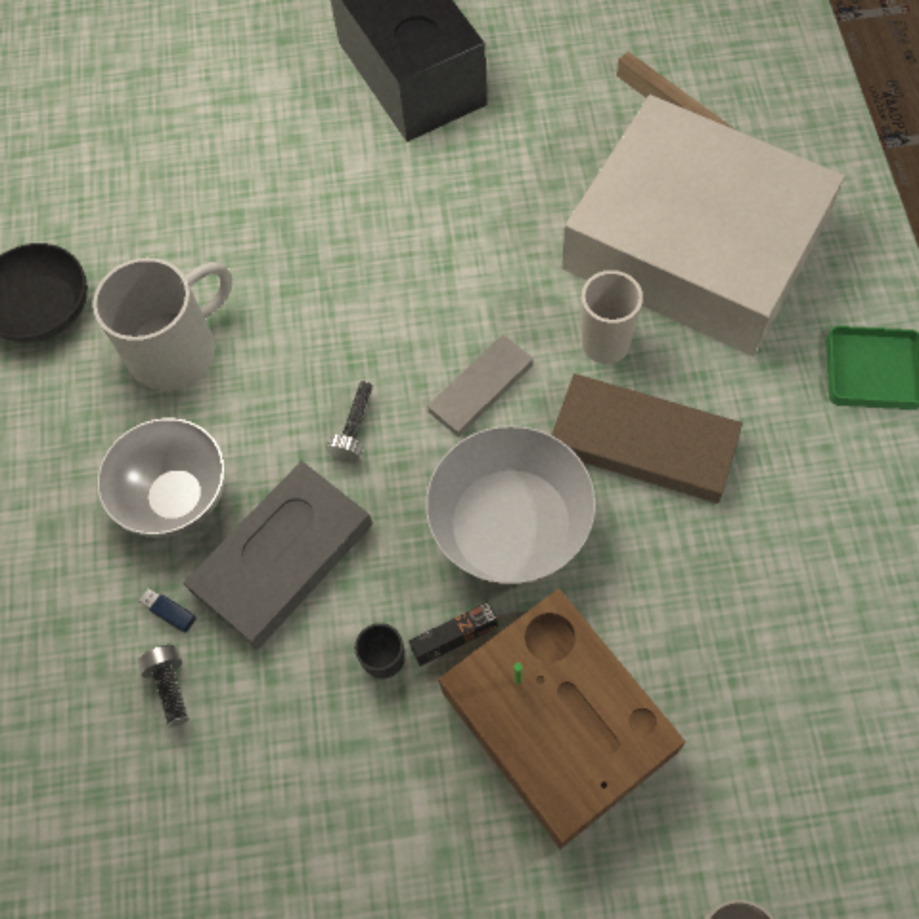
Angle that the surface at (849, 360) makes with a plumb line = 90°
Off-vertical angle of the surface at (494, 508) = 90°
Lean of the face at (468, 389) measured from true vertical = 90°
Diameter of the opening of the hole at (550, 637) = 36 mm
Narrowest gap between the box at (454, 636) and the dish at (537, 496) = 15 mm
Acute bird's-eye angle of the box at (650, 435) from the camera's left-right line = 20°
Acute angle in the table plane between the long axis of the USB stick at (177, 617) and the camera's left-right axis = 32°
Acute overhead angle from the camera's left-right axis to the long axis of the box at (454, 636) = 26°
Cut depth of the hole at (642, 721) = 5 mm
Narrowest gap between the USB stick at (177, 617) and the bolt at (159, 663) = 15 mm
